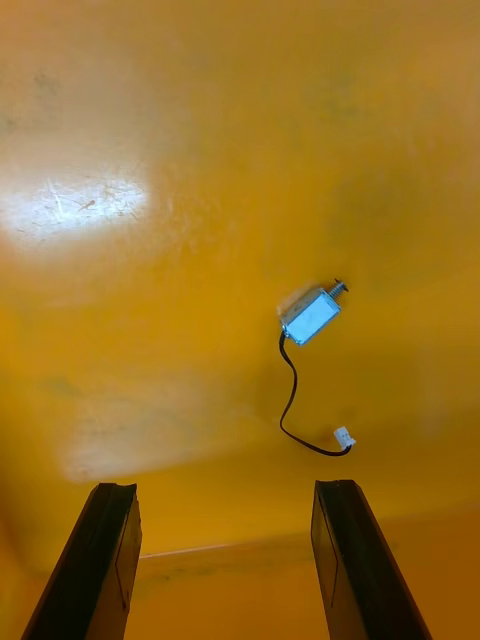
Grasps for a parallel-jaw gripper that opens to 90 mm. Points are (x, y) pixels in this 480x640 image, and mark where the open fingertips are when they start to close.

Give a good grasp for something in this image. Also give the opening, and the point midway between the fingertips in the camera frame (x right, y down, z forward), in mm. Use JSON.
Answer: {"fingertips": [[276, 283], [336, 341]], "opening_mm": 34, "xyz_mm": [30, 1, 152]}

